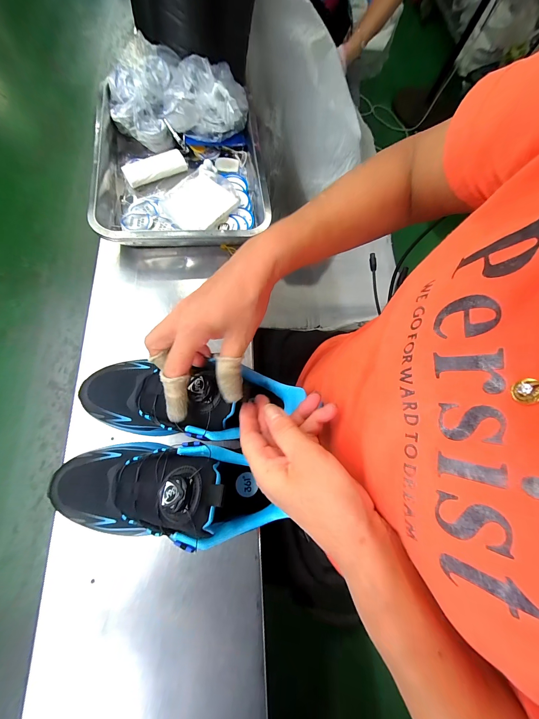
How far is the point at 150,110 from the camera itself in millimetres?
468

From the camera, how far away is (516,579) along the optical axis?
0.114 meters

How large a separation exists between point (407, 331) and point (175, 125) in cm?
54.6

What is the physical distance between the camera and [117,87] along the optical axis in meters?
0.469

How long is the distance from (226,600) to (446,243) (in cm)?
40.7

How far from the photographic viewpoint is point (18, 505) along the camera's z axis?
0.334 m

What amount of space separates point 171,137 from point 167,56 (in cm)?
12.4

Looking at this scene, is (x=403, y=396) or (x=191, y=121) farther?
(x=191, y=121)

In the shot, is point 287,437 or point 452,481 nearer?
point 452,481

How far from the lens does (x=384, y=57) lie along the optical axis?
1.375 m

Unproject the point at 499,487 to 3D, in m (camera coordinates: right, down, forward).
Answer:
(0.106, 0.059, 0.124)

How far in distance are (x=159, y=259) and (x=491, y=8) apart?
101.82 inches

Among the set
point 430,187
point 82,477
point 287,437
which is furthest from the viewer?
point 82,477

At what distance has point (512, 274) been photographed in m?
0.130

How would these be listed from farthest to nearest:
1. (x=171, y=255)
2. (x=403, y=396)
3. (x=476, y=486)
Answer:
(x=171, y=255), (x=403, y=396), (x=476, y=486)

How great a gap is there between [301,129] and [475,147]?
2.587 ft

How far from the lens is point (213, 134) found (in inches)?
18.88

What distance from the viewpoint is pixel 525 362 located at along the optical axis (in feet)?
0.414

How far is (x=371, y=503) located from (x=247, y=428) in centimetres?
11.0

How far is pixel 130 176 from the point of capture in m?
0.455

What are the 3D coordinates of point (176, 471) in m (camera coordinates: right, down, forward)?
(-0.083, 0.100, 0.240)

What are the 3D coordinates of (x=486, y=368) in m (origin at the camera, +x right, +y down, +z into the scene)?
(0.113, 0.005, 0.140)

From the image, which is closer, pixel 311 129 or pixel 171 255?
pixel 171 255
